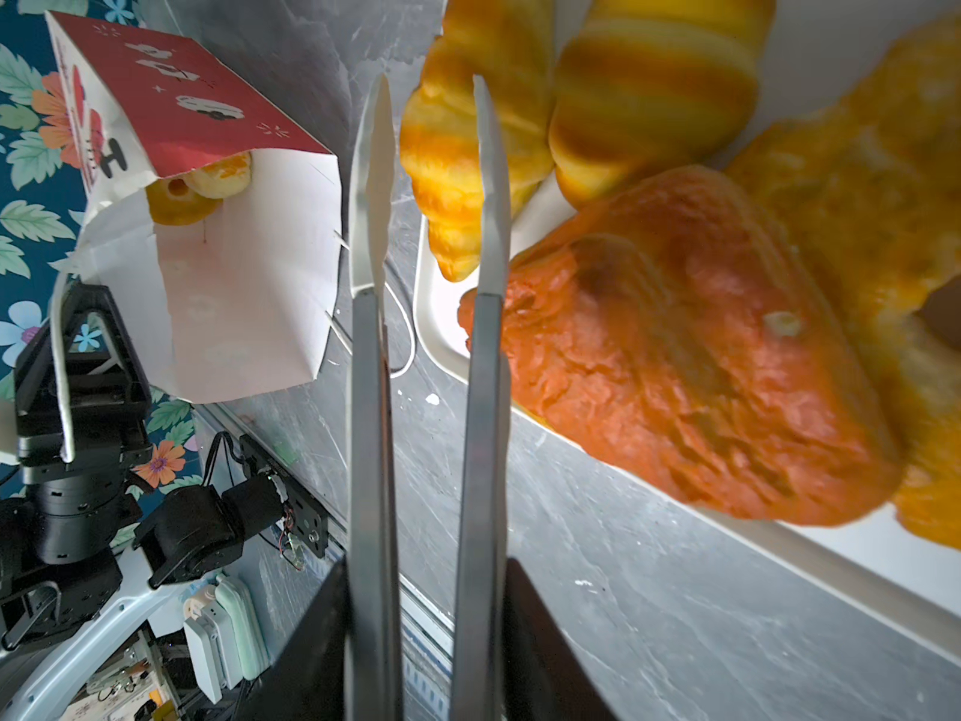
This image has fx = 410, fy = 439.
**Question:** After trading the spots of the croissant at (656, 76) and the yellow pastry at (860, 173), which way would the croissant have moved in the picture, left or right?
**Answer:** Right.

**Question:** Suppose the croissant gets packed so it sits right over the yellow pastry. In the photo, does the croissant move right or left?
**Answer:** Right.

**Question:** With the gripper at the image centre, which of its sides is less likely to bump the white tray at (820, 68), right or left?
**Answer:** Left.

